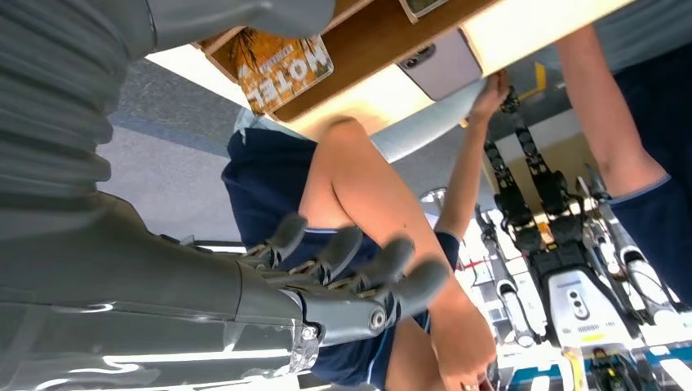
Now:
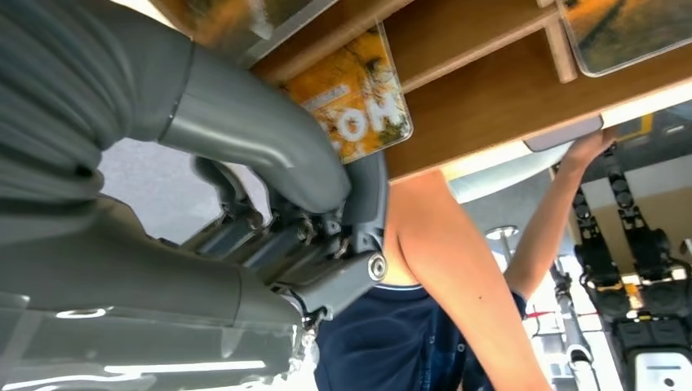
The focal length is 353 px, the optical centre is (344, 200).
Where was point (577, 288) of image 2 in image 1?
[500, 233]
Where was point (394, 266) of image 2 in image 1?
[332, 210]
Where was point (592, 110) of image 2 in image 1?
[428, 38]
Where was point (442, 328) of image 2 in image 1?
hidden
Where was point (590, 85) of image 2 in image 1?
[426, 23]
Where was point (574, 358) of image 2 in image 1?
[503, 291]
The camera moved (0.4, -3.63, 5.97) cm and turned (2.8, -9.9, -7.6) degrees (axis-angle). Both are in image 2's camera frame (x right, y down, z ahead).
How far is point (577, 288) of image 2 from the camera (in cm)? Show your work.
In image 1: (500, 233)
Lens distortion: small
Without the rotation = (500, 233) rotated by (-2.8, 9.9, 7.6) degrees = (573, 282)
Parallax in y = 282 - 288 = -6 px, too small to triangulate
Depth by eye: about 214.4 cm
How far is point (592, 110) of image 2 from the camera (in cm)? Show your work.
In image 1: (428, 38)
Lens distortion: small
Without the rotation = (428, 38) rotated by (-2.8, 9.9, 7.6) degrees = (514, 66)
Parallax in x = 514 - 592 = -78 px
Pixels from centre = 514 - 344 = 170 px
Depth = (focal length * move right - pixels from centre * move ahead) / parallax = (353 * 0.4 - 170 * 5.97) / (-78) = (141.2 - 1014.9) / (-78) = -873.7 / (-78) = 11.2 cm
